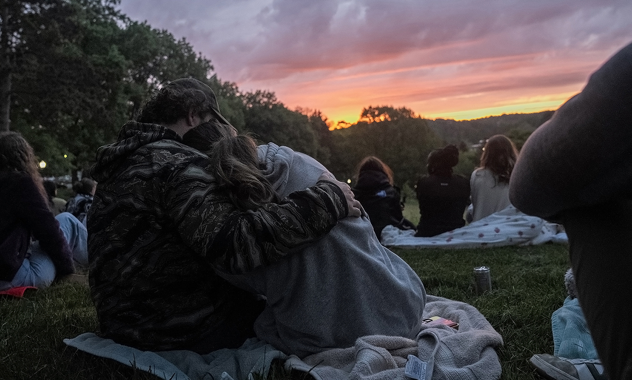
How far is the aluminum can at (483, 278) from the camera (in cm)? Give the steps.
Opposite edges: (476, 267), (480, 294)
Physical span parallel to the image plane ≈ 21.0 cm
Span in pixels = √((480 − 476)² + (294 − 267)²) = 27 px
Focal length ≈ 530 px
Depth = focal length × physical span / span in pixels = 530 × 21.0 / 27 = 412.2 cm
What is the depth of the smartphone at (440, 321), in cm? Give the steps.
Opposite edges: (421, 321), (458, 324)
Physical span parallel to the image plane ≈ 18.6 cm
Span in pixels = √((458 − 421)² + (324 − 321)²) = 37 px
Depth = focal length × physical span / span in pixels = 530 × 18.6 / 37 = 266.4 cm
